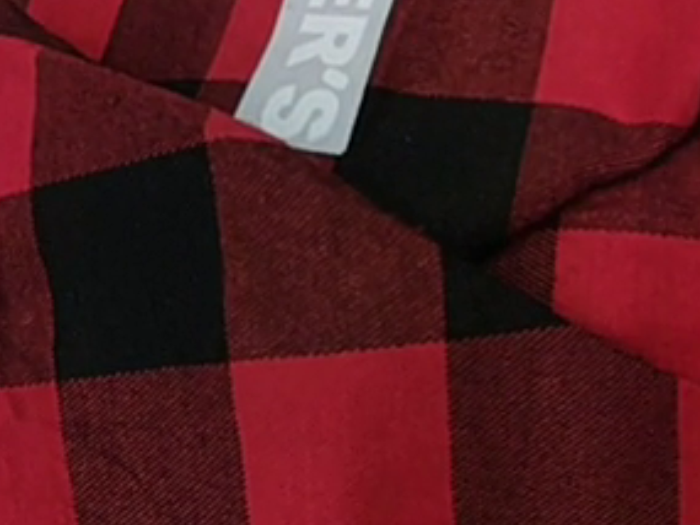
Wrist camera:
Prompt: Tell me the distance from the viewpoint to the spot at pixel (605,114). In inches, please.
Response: roughly 6.2in

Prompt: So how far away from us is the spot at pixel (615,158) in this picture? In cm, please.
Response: roughly 15.2cm

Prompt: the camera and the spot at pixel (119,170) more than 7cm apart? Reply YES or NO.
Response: YES

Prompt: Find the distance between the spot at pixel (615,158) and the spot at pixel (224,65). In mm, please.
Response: roughly 87mm

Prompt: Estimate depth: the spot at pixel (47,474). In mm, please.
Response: roughly 157mm

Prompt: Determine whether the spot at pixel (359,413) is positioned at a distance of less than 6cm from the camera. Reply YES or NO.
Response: NO

